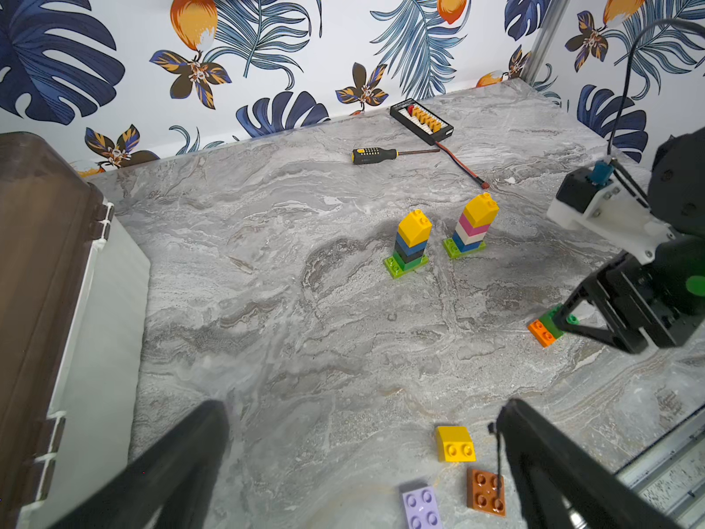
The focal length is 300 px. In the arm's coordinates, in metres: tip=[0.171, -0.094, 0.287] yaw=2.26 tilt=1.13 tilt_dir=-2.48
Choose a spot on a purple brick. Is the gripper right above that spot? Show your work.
Purple brick: pixel (419, 500)
Where the gripper would land: (352, 471)
Error right in the image ≈ 0.066 m
Error up in the image ≈ -0.024 m
Image right, in the arm's axes = (cos(yaw), sin(yaw)) = (cos(2.26), sin(2.26)) = (-0.636, 0.772)
Image up, in the arm's axes = (-sin(yaw), cos(yaw)) = (-0.772, -0.636)
Move = error right × image right + error up × image up = 0.066 × (-0.636, 0.772) + (-0.024) × (-0.772, -0.636) = (-0.023, 0.066) m
New position = tip + move = (0.171, -0.094) + (-0.023, 0.066) = (0.148, -0.028) m
Length of the move = √((-0.023)² + 0.066²) = 0.070 m
Lined up (within 0.02 m)? 0.070 ≥ 0.02, so no
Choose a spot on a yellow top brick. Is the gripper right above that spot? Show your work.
Yellow top brick: pixel (480, 210)
Where the gripper would land: (352, 471)
Error right in the image ≈ 0.174 m
Error up in the image ≈ 0.279 m
Image right, in the arm's axes = (cos(yaw), sin(yaw)) = (cos(2.26), sin(2.26)) = (-0.636, 0.772)
Image up, in the arm's axes = (-sin(yaw), cos(yaw)) = (-0.772, -0.636)
Move = error right × image right + error up × image up = 0.174 × (-0.636, 0.772) + 0.279 × (-0.772, -0.636) = (-0.326, -0.043) m
New position = tip + move = (0.171, -0.094) + (-0.326, -0.043) = (-0.155, -0.137) m
Length of the move = √((-0.326)² + (-0.043)²) = 0.329 m
Lined up (within 0.02 m)? 0.329 ≥ 0.02, so no
